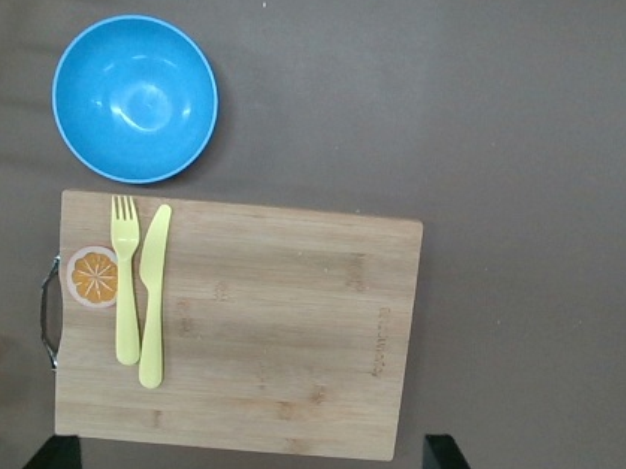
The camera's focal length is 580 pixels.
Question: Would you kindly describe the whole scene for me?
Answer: A camera looks down on a plain grey surface, with a shiny blue bowl at the upper left and a light wooden board with a metal handle below it. On the left side of the board, a pale yellow fork and knife lie side by side, with the fork partly covering what looks like an orange slice. Two dark gripper tips are visible along the bottom edge, and the right side of the surface is mostly clear.

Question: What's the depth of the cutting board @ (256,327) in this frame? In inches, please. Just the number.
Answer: 21.3

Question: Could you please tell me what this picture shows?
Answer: It shows a wooden cutting board with a pale yellow fork, a matching knife and an orange slice on it, next to a blue bowl on a grey surface.

